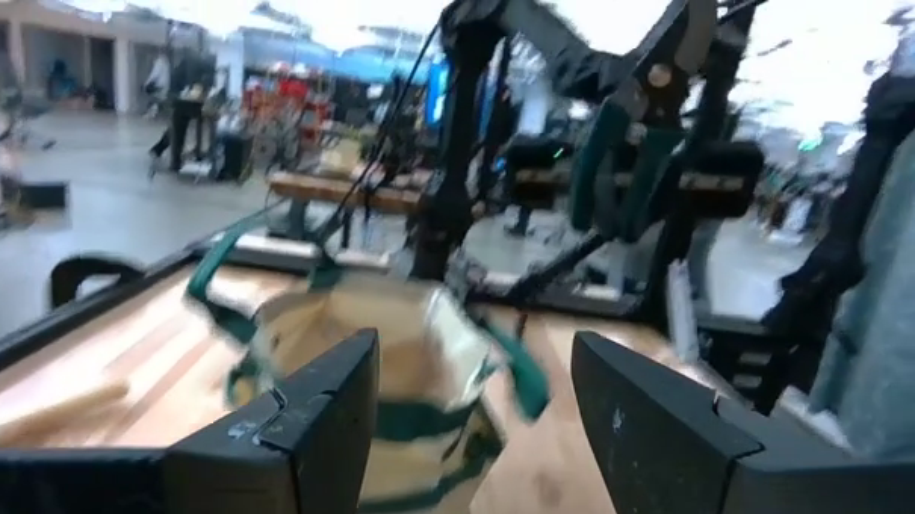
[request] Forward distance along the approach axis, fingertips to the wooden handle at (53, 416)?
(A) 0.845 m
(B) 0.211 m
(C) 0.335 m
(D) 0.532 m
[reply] B
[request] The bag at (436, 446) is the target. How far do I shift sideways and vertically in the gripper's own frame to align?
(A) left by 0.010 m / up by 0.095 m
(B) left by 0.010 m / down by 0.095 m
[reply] B
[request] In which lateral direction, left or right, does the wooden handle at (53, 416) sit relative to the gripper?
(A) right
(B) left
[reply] B
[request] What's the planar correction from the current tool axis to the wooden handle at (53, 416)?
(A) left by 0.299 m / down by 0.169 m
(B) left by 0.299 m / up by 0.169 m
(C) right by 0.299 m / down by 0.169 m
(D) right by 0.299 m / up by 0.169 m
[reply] A
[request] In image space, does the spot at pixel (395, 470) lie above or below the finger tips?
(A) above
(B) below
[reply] B
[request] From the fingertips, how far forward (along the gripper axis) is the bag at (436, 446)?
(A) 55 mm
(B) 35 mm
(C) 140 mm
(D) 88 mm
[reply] D
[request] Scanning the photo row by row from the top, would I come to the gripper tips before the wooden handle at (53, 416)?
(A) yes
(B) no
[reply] A
